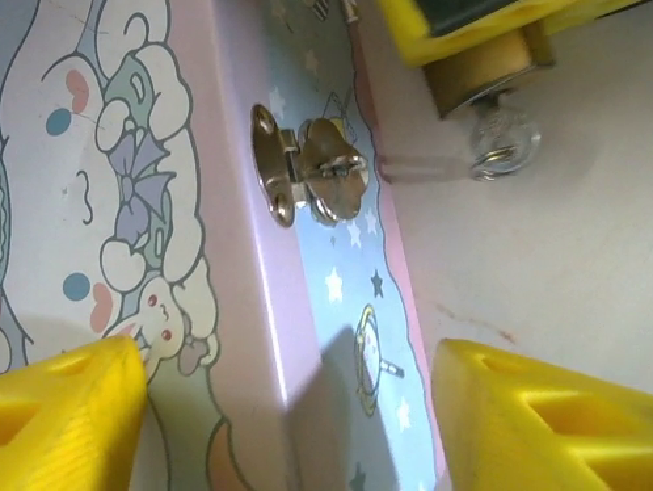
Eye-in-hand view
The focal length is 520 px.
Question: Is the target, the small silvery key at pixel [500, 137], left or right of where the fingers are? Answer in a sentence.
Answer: The side of the gripper that the small silvery key at pixel [500, 137] is on is the right.

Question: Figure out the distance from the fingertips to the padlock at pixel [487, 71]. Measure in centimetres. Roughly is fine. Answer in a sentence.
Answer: The distance separating the padlock at pixel [487, 71] from the fingertips is 7 cm.

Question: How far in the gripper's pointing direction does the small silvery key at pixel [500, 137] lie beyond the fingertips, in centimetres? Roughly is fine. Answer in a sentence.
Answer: The gripper's remaining advance to be level with the small silvery key at pixel [500, 137] is 5 cm.

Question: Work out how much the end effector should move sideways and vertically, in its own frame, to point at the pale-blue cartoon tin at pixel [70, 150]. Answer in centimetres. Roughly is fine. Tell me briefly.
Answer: Shift 4 cm to the left and 3 cm up.

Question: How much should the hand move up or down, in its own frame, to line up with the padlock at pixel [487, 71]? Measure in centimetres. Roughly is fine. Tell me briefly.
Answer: You'd move 5 cm up.

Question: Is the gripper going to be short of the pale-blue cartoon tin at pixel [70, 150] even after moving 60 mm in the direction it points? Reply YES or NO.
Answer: NO

